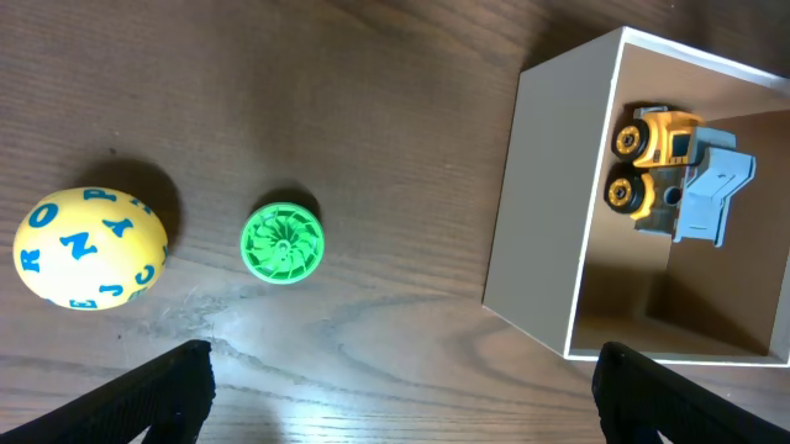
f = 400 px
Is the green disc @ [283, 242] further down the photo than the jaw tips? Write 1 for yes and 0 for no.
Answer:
0.
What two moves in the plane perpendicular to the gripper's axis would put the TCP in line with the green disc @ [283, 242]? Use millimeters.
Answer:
Left: 71 millimeters and down: 48 millimeters.
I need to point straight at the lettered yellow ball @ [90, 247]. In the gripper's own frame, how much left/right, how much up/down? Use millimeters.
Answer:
Left: 146 millimeters and down: 21 millimeters.
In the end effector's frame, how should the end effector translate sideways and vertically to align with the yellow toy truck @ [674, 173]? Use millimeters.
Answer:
Right: 205 millimeters and down: 24 millimeters.
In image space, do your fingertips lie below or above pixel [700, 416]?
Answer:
Above.
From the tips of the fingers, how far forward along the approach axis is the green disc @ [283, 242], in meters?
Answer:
0.148 meters.
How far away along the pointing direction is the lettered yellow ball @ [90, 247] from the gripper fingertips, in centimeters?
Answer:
9.4 centimeters.
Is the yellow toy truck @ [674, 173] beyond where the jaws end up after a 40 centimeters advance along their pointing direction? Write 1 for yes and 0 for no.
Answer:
0
